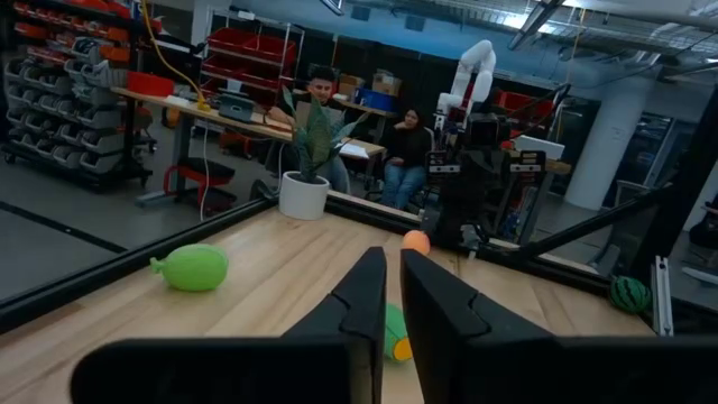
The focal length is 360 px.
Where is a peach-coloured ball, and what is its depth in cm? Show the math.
Position in the image: (415, 237)
Opposite edges: (404, 237), (430, 245)
Apparent span = sqrt((430 - 404)^2 + (245 - 237)^2) = 27 px
Real span: about 5.0 cm
Distance from the camera = focal length * real span / apparent span = 360 * 5.0 / 27 = 66.7 cm
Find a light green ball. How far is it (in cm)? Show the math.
Position in the image: (193, 268)
Opposite edges: (152, 267), (227, 267)
Apparent span = 227 - 152 = 75 px
Real span: about 8.2 cm
Distance from the camera = focal length * real span / apparent span = 360 * 8.2 / 75 = 39.4 cm
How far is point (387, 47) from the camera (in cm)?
450.4
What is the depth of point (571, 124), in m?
4.618
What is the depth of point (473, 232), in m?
0.757
